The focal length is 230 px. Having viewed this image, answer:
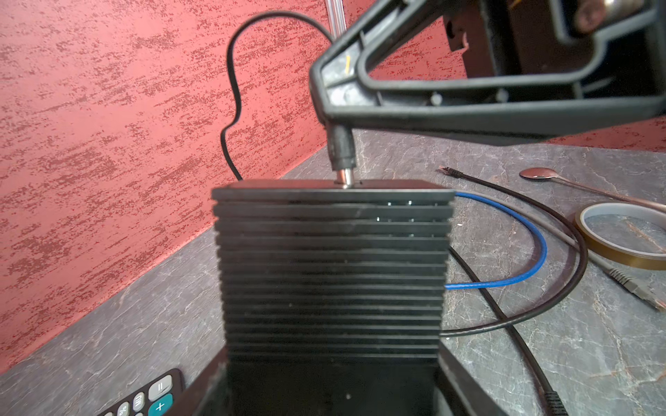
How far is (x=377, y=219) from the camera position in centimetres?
6.7

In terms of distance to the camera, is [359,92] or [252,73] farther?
[252,73]

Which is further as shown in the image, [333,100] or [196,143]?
[196,143]

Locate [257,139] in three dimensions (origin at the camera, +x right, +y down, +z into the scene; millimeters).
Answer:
(-180, -154, 579)

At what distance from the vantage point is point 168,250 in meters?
0.501

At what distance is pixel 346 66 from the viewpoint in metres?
0.066

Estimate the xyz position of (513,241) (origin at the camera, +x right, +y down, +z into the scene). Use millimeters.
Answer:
(241, 43, 308)

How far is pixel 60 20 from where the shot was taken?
327 millimetres

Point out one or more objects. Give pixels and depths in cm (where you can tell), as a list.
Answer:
- brown spoon [538,174]: 37.7 cm
- amber tape roll [613,256]
- looping blue cable [543,247]

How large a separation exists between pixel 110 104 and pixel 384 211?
515 mm

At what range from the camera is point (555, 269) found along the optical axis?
0.267 meters

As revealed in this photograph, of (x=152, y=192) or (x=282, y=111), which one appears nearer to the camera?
(x=152, y=192)

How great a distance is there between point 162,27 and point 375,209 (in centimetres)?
53.7

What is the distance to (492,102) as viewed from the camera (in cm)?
6.3

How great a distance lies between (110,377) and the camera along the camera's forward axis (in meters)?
0.303

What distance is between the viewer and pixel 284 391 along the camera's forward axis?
7.3 centimetres

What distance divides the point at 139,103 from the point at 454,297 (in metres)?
0.562

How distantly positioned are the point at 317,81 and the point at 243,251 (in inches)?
1.98
